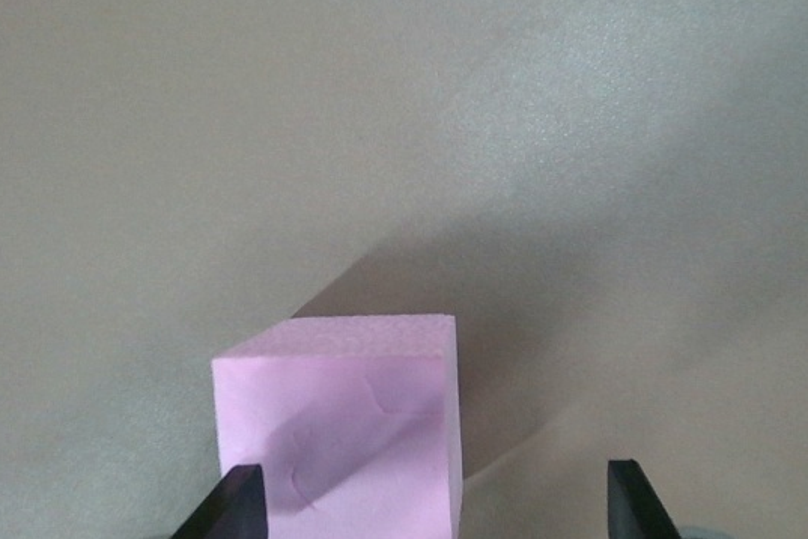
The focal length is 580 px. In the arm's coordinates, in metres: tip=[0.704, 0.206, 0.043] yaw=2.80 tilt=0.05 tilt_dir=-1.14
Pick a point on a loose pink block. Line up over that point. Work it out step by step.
Loose pink block: pixel (342, 459)
Going straight down, the gripper lands at: (438, 470)
Offset right in the image ≈ -0.025 m
Offset up in the image ≈ 0.007 m
Image right, in the arm's axes = (cos(yaw), sin(yaw)) = (cos(2.80), sin(2.80)) = (-0.942, 0.335)
Image up, in the arm's axes = (-sin(yaw), cos(yaw)) = (-0.335, -0.942)
Move = offset right × image right + offset up × image up = -0.025 × (-0.942, 0.335) + 0.007 × (-0.335, -0.942) = (0.021, -0.015) m
New position = tip + move = (0.704, 0.206) + (0.021, -0.015) = (0.725, 0.191) m
Distance to move = √(0.021² + (-0.015)²) = 0.026 m
Lined up before moving (within 0.02 m)? 0.026 ≥ 0.02, so no
